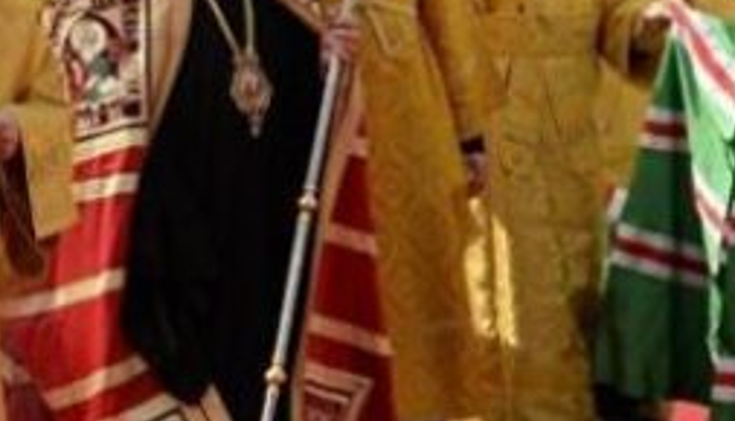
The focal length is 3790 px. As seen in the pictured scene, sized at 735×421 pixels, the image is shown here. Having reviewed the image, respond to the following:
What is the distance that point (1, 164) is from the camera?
22.1ft

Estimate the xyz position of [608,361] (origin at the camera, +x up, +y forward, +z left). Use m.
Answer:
(-0.36, 9.02, -0.57)

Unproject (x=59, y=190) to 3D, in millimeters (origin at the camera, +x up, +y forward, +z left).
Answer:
(37, 6850, 557)

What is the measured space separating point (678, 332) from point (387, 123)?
91 cm

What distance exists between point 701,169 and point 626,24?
452 millimetres

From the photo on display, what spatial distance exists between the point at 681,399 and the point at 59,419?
5.65 ft

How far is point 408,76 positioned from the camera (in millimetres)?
8614

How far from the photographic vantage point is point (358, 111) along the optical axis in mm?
8217

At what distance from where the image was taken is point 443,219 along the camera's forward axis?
28.7 ft

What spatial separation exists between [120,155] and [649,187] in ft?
5.39

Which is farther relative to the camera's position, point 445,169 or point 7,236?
point 445,169

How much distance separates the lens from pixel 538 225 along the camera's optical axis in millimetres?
9046

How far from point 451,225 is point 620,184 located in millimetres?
750

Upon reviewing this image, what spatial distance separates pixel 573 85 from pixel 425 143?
0.54 m

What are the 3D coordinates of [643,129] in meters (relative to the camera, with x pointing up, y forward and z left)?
(0.20, 9.14, -0.67)

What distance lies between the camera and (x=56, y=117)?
22.5 feet

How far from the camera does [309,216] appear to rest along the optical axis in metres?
7.99

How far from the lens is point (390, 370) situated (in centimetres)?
842

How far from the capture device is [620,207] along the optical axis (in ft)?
30.1

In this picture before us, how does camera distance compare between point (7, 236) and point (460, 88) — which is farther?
point (460, 88)
